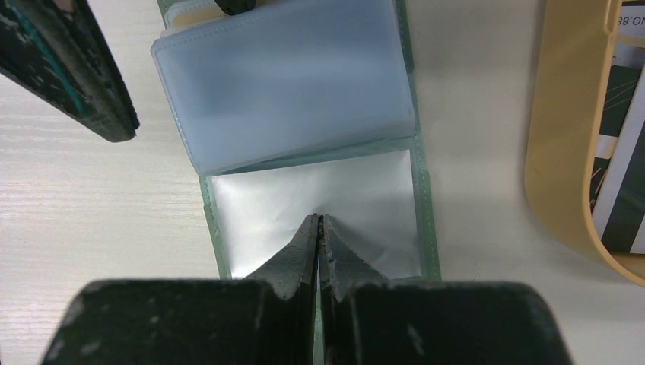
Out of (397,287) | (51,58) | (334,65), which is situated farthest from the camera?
(334,65)

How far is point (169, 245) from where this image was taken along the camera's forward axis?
0.532ft

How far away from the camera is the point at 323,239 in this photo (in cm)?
11.2

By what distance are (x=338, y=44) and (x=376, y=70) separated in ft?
0.06

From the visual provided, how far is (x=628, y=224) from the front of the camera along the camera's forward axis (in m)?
0.13

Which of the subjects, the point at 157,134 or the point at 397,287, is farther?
the point at 157,134

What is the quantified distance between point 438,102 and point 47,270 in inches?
8.28

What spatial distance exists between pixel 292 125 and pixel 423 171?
0.208 ft

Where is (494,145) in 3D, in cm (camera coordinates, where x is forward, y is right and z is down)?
(14.7, 7.8, -1.7)

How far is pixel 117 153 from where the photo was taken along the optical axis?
0.515 feet

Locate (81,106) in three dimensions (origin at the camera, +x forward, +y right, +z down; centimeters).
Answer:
(7.6, -5.6, -1.8)

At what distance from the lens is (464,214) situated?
15.2 centimetres

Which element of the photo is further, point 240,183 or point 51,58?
point 240,183

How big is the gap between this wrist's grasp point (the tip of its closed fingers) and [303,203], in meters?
0.01

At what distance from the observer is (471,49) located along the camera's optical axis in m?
0.14

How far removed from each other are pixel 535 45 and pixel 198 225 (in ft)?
0.56

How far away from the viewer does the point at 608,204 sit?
12.7 centimetres

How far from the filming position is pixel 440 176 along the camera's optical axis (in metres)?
0.15

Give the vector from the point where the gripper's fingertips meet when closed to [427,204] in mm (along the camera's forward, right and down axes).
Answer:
(3, 51, -7)

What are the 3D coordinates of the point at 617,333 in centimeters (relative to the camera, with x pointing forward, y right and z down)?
(15.6, 14.2, 7.2)

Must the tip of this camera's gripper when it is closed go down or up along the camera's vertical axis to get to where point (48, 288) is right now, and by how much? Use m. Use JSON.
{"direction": "down", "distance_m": 0.038}

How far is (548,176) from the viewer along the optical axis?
125 millimetres

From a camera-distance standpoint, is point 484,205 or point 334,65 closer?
point 334,65

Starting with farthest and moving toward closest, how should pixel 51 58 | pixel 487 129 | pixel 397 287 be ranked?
pixel 487 129 > pixel 51 58 > pixel 397 287

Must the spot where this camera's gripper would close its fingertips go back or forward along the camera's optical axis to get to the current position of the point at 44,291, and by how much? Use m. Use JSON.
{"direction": "forward", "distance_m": 0.020}

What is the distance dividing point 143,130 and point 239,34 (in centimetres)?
6.9

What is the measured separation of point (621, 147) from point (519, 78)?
0.151 ft
